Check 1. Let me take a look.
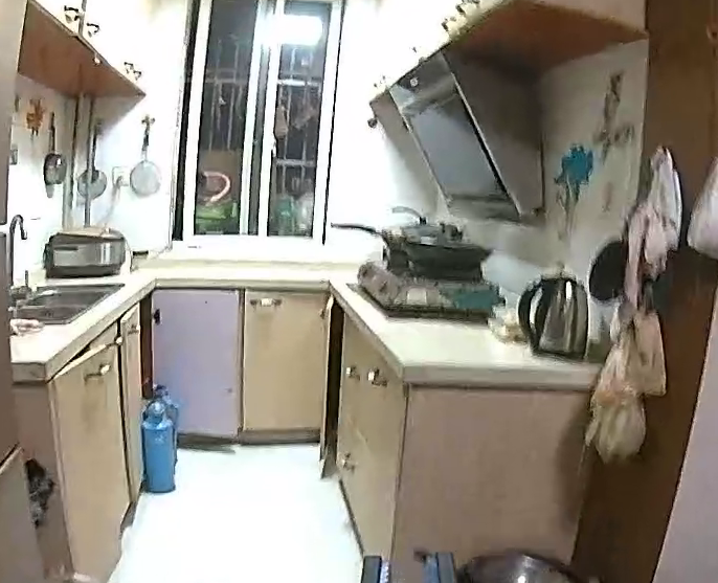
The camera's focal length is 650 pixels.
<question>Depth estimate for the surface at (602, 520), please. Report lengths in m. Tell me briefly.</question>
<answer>Around 1.48 m.</answer>
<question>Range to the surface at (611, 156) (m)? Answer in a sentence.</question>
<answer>It's 1.62 m away.</answer>
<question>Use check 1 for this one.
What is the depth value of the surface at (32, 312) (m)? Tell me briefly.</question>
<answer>About 1.85 m.</answer>
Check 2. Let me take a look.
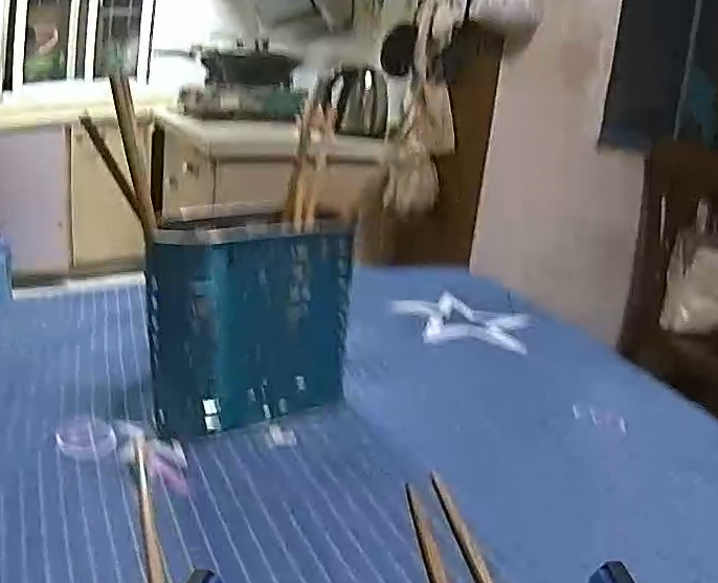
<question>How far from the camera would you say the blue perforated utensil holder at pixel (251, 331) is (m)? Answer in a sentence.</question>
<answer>Its depth is about 0.41 m.</answer>
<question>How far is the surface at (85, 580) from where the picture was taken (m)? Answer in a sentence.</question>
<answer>The depth is 0.28 m.</answer>
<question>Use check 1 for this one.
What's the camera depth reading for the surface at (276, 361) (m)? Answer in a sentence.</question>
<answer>I'd say 2.82 m.</answer>
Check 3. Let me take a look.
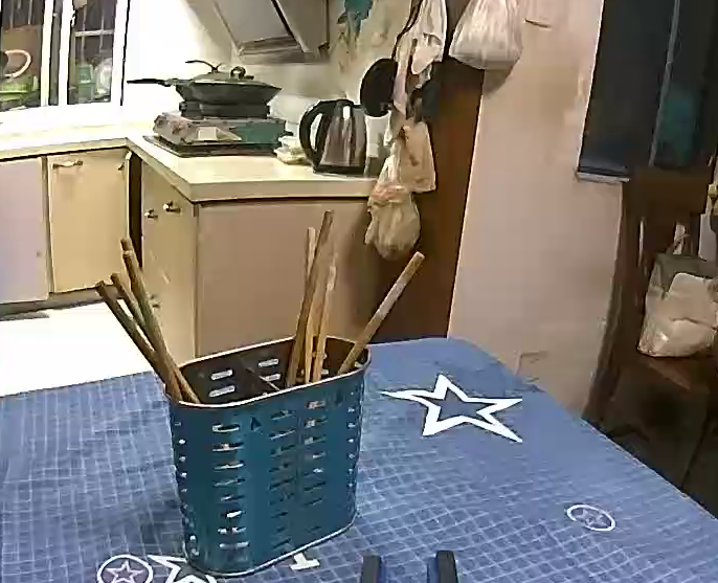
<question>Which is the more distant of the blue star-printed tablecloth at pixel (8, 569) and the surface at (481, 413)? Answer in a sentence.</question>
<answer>The more distant is the surface at (481, 413).</answer>
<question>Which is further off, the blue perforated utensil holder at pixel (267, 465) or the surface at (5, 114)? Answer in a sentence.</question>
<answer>My answer is the surface at (5, 114).</answer>
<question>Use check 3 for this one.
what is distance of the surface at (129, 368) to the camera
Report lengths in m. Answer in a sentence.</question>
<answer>Its depth is about 2.30 m.</answer>
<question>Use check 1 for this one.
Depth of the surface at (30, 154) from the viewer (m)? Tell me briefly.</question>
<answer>2.44 m from the camera.</answer>
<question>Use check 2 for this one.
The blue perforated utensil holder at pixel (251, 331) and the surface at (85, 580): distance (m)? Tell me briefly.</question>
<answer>Close to 0.19 m.</answer>
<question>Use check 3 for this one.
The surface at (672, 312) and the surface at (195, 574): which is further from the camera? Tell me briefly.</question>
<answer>Probably the surface at (672, 312).</answer>
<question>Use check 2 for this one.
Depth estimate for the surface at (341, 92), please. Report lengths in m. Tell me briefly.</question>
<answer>Around 1.76 m.</answer>
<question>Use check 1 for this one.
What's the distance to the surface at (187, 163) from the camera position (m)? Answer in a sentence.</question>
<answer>It's roughly 3.22 m from the lens.</answer>
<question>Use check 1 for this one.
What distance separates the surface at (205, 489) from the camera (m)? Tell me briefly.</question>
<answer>Looks like 2.46 m.</answer>
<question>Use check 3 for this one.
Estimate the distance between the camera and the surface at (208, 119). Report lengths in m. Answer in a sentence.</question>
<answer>The depth is 2.05 m.</answer>
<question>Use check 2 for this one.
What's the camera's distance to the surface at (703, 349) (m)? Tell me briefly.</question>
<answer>About 1.61 m.</answer>
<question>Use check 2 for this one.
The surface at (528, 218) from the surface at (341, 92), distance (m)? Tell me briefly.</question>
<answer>Roughly 0.63 m in a straight line.</answer>
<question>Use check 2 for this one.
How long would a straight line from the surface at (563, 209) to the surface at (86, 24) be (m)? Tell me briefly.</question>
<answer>~2.69 m</answer>
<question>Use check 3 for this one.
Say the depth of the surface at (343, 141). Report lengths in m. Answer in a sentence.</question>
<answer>The depth is 1.78 m.</answer>
